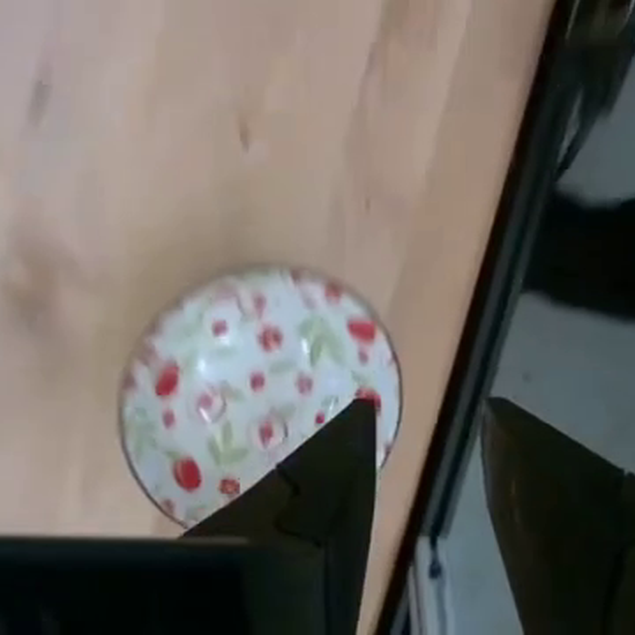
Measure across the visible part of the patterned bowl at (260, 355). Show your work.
Physical size ≈ 13.0 cm
Opposite edges: (121, 427), (391, 345)
Apparent size = sqrt((391 - 121)^2 + (427 - 345)^2) = 282 px
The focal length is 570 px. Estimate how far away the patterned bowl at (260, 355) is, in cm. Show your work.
Distance = focal length * physical size / apparent size = 570 * 13.0 / 282 = 26.3 cm
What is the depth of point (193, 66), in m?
0.26
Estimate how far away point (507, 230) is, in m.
0.33
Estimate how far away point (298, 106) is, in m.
0.28
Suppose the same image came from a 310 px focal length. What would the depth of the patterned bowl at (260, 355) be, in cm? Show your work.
Distance = focal length * physical size / apparent size = 310 * 13.0 / 282 = 14.3 cm
